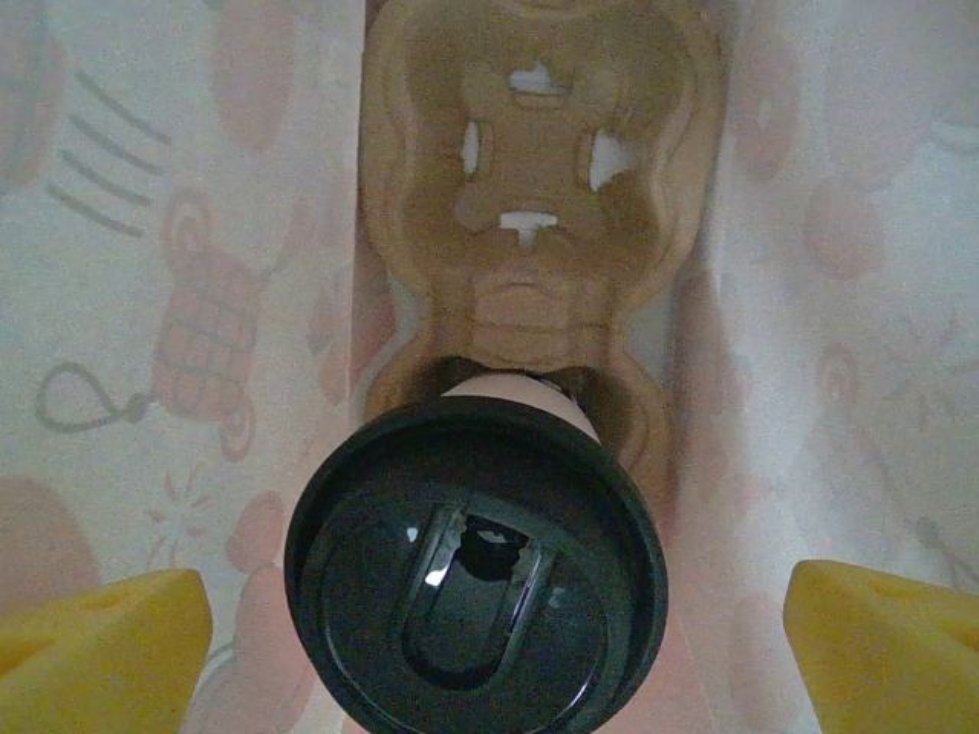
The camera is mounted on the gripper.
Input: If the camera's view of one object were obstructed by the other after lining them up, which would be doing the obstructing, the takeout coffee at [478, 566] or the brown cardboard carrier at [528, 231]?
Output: the takeout coffee
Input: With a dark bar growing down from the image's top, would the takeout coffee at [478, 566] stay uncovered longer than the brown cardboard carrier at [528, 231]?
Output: yes
